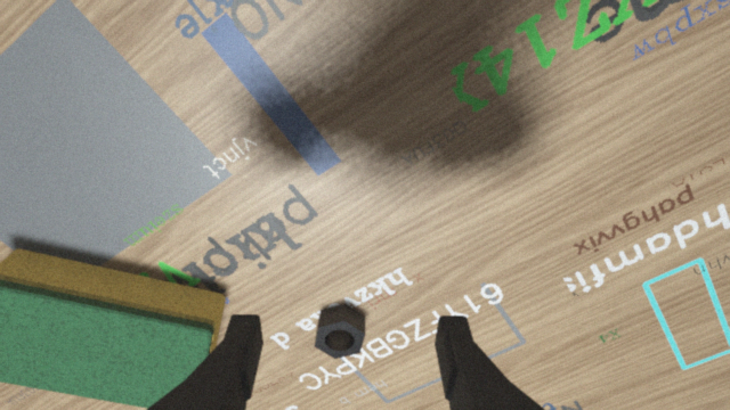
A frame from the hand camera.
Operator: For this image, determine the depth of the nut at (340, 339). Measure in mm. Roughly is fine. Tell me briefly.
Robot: Close to 249 millimeters.
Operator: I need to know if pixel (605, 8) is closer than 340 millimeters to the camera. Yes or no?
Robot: Yes
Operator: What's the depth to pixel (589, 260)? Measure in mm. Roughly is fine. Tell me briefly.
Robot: Looks like 229 millimeters.
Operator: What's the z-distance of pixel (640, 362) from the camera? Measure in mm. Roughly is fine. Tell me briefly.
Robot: 268 millimeters, roughly.
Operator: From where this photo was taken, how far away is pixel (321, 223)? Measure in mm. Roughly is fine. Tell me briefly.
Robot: Roughly 216 millimeters.
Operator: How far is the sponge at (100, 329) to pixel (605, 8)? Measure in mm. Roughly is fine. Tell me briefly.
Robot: Straight line: 262 millimeters.
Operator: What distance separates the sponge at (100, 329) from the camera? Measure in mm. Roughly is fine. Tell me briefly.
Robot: 211 millimeters or so.
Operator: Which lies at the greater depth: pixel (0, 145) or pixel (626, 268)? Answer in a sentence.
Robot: Pixel (626, 268) is farther.
